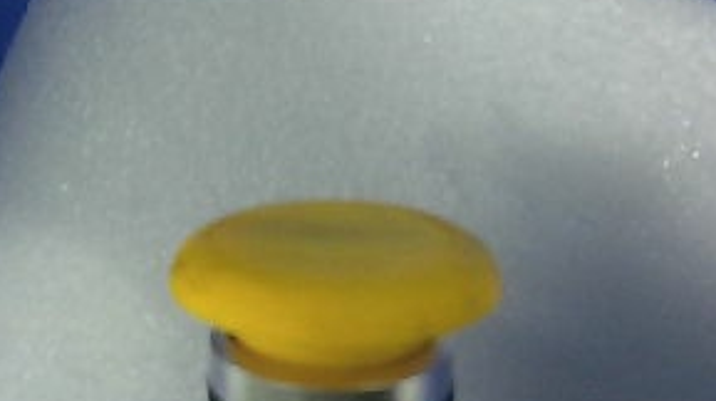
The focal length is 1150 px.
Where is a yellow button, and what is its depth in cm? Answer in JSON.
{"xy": [320, 285], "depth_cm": 13.7}
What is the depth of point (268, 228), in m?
0.15
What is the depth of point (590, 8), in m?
0.21
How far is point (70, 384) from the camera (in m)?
0.23
